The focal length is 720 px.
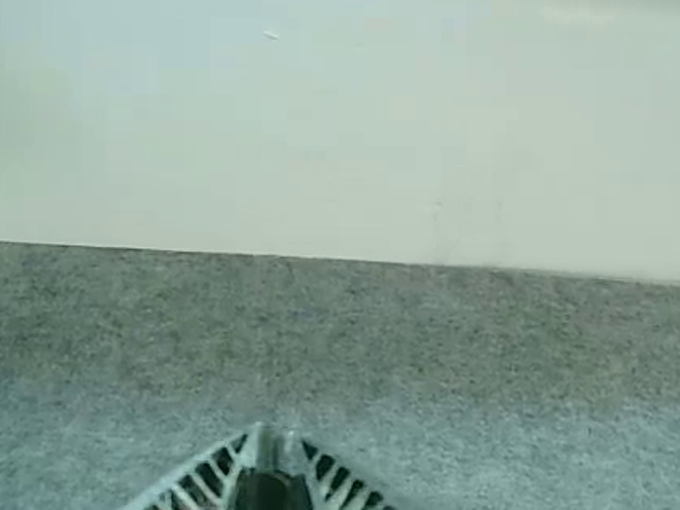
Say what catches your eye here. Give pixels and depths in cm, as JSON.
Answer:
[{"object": "pale wall", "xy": [313, 76], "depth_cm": 34.4}]

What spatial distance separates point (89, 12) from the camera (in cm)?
31.3

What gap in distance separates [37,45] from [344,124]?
0.14 meters

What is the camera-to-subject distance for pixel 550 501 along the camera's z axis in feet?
1.22

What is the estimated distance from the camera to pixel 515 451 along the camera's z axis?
38.6 cm

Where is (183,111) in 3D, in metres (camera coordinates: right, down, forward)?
(-0.075, -0.069, 0.354)

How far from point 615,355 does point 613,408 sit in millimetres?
38

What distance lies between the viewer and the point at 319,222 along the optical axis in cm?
41.9

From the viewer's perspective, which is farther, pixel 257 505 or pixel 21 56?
pixel 21 56

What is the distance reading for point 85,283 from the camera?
403 millimetres

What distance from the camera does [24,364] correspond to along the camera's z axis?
1.205 feet

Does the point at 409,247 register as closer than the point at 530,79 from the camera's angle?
No

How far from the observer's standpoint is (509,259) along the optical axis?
1.491 ft

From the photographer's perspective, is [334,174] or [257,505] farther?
[334,174]

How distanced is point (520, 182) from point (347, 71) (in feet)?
0.41

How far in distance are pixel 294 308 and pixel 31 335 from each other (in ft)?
0.47

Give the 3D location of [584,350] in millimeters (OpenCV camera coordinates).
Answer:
(148, 58, 437)

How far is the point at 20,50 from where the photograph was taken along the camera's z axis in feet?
1.06
